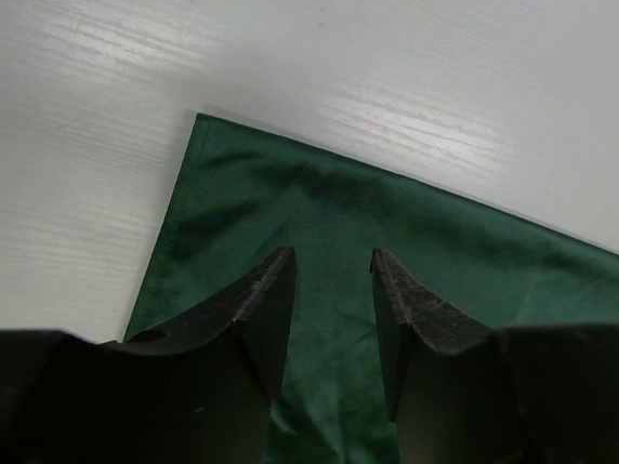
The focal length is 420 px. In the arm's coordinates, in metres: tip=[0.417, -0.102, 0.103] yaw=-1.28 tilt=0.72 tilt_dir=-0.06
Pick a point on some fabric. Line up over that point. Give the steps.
Fabric: at (255, 193)
Spot straight below the gripper: (291, 206)
Offset right in the picture ≈ -0.019 m
Offset up in the picture ≈ 0.009 m
Picture right, in the arm's axes = (cos(yaw), sin(yaw)) = (cos(-1.28), sin(-1.28)) = (0.287, -0.958)
Picture up, in the arm's axes = (-sin(yaw), cos(yaw)) = (0.958, 0.287)
Move = offset right × picture right + offset up × picture up = -0.019 × (0.287, -0.958) + 0.009 × (0.958, 0.287) = (0.003, 0.021) m
Target = tip + move = (0.417, -0.102) + (0.003, 0.021) = (0.420, -0.081) m
Length of the move = √(0.003² + 0.021²) = 0.021 m
Lined up before the move (within 0.02 m)? 0.021 ≥ 0.02, so no
